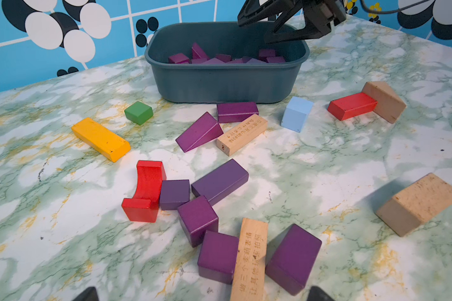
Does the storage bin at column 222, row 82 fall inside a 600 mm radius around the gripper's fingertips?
yes
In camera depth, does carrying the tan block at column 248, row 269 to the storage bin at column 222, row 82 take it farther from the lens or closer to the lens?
farther
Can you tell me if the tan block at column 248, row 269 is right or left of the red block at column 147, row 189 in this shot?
right
